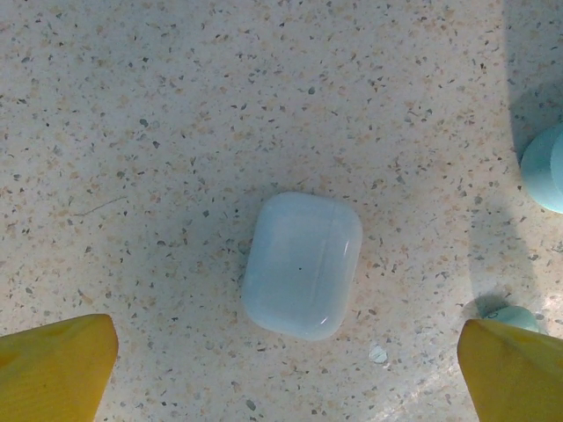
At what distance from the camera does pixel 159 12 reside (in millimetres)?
160

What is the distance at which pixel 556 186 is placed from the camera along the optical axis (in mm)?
129

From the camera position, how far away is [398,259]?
0.15m

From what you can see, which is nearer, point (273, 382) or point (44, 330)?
point (44, 330)

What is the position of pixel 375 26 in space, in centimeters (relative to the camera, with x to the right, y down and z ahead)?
(4.3, -8.4, 15.5)

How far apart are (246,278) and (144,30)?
0.12m

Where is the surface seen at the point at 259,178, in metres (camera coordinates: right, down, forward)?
(-0.010, -0.015, 0.158)

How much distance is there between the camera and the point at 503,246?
15.2 cm

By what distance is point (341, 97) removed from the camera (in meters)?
0.16

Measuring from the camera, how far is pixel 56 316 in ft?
0.54

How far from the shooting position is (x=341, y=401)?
0.514ft

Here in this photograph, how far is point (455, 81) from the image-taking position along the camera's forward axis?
0.501 ft

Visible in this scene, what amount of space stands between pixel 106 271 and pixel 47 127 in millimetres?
75

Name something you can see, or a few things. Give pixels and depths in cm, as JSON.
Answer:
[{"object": "pale squarish case", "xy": [301, 265], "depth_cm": 13.7}, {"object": "single earbud", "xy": [512, 317], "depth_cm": 14.2}]

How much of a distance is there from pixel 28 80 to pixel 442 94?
19.5 cm

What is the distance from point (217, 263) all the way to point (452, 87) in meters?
0.13

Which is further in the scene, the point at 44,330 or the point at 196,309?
the point at 196,309

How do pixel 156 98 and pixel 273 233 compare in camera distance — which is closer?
pixel 273 233
